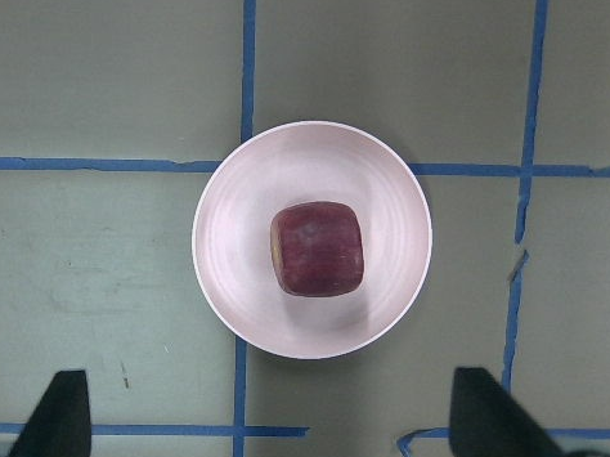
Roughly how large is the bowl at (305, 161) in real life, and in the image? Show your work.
Real span ~ 19.5 cm
Edges: (192, 240), (431, 240)
Span in the image = 431 - 192 = 239 px
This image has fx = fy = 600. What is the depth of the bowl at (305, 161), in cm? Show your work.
Distance from the camera = focal length * real span / span in the image = 600 * 19.5 / 239 = 49.0 cm
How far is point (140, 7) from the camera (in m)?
0.488
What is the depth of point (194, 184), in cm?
51.0
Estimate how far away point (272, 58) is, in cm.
49.5
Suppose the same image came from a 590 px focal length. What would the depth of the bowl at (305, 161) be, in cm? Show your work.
Distance from the camera = focal length * real span / span in the image = 590 * 19.5 / 239 = 48.1 cm
